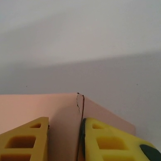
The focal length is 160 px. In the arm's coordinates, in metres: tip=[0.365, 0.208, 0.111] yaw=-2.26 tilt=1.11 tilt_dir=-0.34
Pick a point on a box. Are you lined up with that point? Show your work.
Box: pixel (13, 108)
Going straight down, the gripper lands at: (123, 143)
Error right in the picture ≈ -0.042 m
Error up in the picture ≈ 0.017 m
Picture right, in the arm's axes = (cos(yaw), sin(yaw)) = (cos(-2.26), sin(-2.26)) = (-0.636, -0.772)
Picture up, in the arm's axes = (-sin(yaw), cos(yaw)) = (0.772, -0.636)
Move = error right × picture right + error up × picture up = -0.042 × (-0.636, -0.772) + 0.017 × (0.772, -0.636) = (0.040, 0.022) m
New position = tip + move = (0.365, 0.208) + (0.040, 0.022) = (0.405, 0.230) m
Distance to move = √(0.040² + 0.022²) = 0.046 m
Lined up (within 0.02 m)? 0.046 ≥ 0.02, so no
